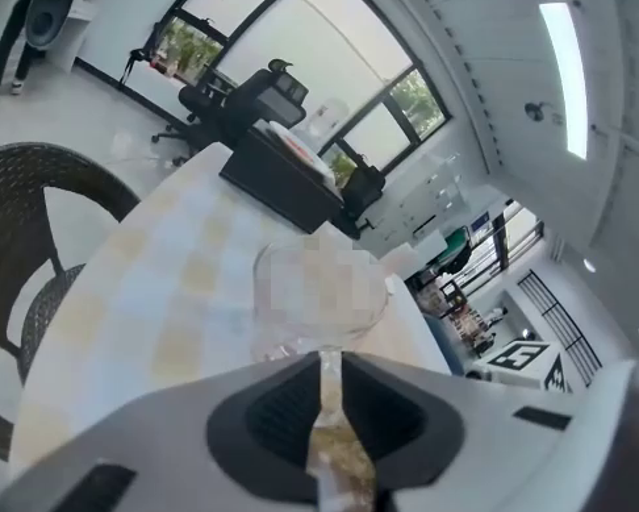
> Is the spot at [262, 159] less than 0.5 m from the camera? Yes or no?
yes
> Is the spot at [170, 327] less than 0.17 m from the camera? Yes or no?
yes
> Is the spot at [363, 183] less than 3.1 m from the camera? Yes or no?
yes
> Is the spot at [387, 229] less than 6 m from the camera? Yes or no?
yes
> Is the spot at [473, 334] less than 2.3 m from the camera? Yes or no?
no
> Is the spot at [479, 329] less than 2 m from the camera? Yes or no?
no
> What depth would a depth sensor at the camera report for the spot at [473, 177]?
2.50 m
